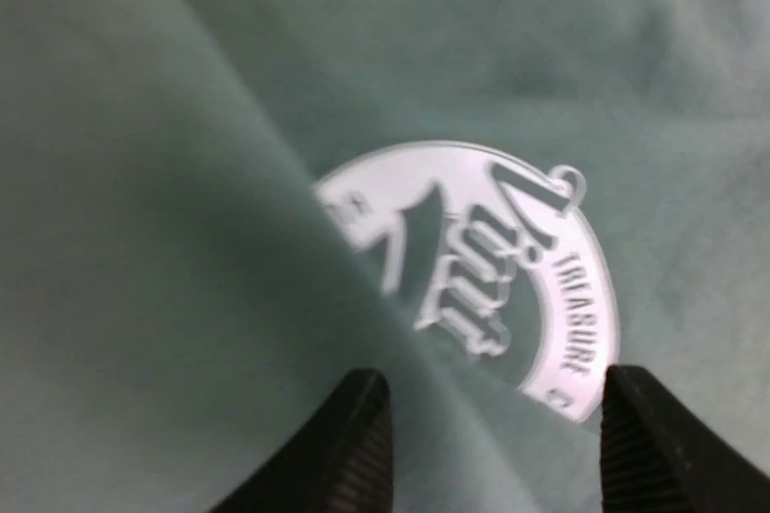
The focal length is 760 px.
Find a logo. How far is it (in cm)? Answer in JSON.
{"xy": [501, 270], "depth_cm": 17.5}
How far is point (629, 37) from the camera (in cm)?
18.0
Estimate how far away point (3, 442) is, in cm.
15.6
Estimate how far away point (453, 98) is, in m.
0.173
